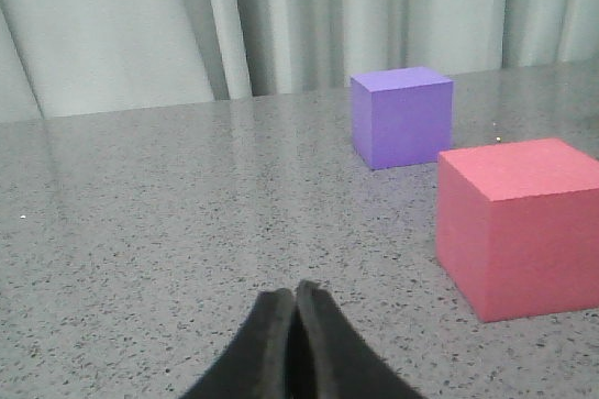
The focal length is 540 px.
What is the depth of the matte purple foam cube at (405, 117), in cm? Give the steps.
Physical size: about 7.6 cm
Endpoints: (353, 120), (451, 115)
Size in pixels = sqrt((451 - 353)^2 + (120 - 115)^2) = 98 px
Distance = focal length * physical size / size in pixels = 540 * 7.6 / 98 = 41.9 cm
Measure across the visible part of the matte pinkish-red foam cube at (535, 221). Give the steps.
Physical size: about 8.0 cm
Endpoints: (526, 142), (547, 312)
Size in pixels = sqrt((547 - 526)^2 + (312 - 142)^2) = 171 px
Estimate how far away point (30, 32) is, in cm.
58.9
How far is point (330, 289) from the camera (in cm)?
26.6
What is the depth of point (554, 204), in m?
0.21
